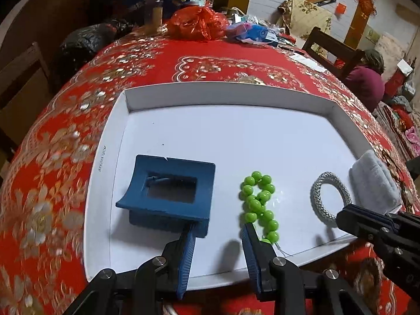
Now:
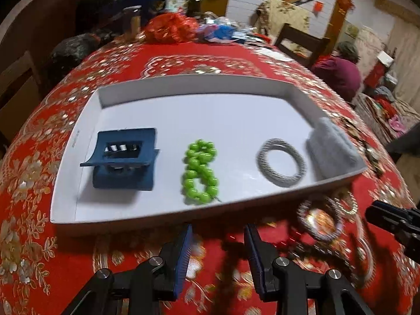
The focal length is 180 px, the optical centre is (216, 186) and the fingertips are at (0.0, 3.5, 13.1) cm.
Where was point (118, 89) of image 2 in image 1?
[147, 93]
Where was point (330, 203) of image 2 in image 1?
[374, 263]
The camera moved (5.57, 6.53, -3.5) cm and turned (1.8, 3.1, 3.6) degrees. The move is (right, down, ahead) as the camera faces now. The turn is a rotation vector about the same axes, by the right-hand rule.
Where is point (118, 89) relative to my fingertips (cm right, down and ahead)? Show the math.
Match in image 1: (147, 93)
Lens distortion: too large to triangulate
Estimated depth ~ 21.2 cm
Right of the camera ~ -14.9 cm
Down from the camera ~ -14.6 cm
From the fingertips = (right, down, depth) - fingertips = (-14.9, -14.6, 21.2) - (0.0, 3.5, 13.1) = (-14.9, -18.1, 8.1) cm
Would the fingertips close on that exact spot? no
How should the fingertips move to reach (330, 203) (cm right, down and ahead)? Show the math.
Match in image 1: (374, 263)
Lens distortion: too large to triangulate
Estimated depth ~ 16.4 cm
Right of the camera ~ 12.1 cm
Down from the camera ~ 1.9 cm
From the fingertips = (right, down, depth) - fingertips = (12.1, 1.9, 16.4) - (0.0, 3.5, 13.1) = (12.1, -1.6, 3.3) cm
Would the fingertips close on that exact spot? no
